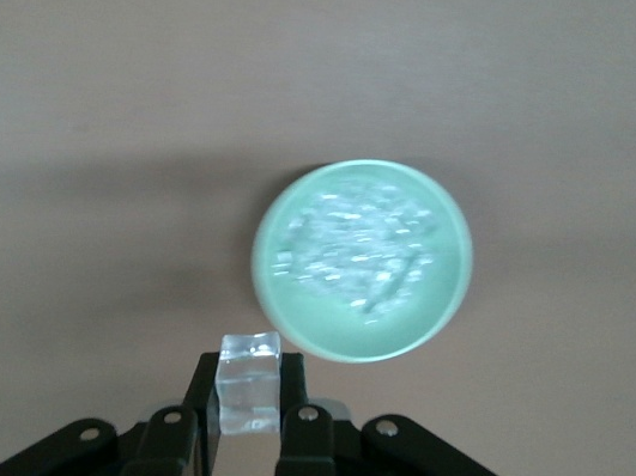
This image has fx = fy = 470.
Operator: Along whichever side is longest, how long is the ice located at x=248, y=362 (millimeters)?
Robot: 32 mm
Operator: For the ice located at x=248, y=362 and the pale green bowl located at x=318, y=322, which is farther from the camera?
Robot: the pale green bowl
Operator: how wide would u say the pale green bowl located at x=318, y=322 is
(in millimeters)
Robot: 139 mm
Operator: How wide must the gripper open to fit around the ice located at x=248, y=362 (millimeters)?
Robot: 19 mm
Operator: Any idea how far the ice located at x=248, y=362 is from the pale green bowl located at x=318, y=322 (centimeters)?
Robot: 18.3 cm
